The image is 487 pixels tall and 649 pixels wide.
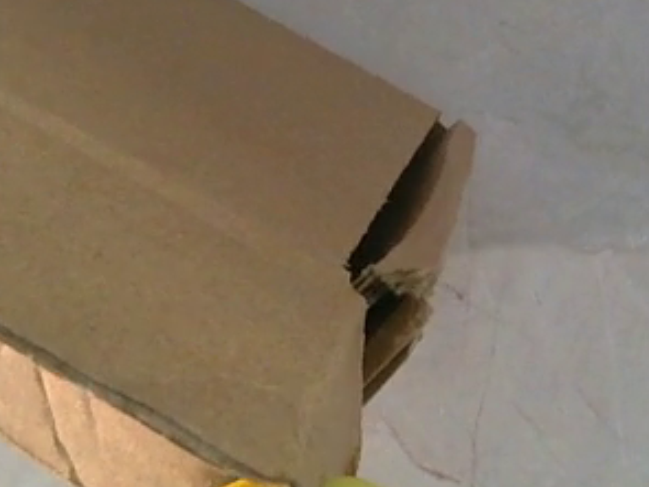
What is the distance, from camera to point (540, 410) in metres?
0.264

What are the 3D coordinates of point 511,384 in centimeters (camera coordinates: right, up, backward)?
(5.6, -4.2, -26.6)

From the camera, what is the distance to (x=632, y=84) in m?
0.272

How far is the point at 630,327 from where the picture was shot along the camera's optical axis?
264mm

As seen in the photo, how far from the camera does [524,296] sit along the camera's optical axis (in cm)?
26.8

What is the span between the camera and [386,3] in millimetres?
283

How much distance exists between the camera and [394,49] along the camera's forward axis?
0.922 ft

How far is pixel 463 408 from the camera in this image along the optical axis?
26.6cm

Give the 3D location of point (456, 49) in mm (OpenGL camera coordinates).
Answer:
(43, 63, -279)

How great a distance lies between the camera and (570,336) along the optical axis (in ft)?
0.871

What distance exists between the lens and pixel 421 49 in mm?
280
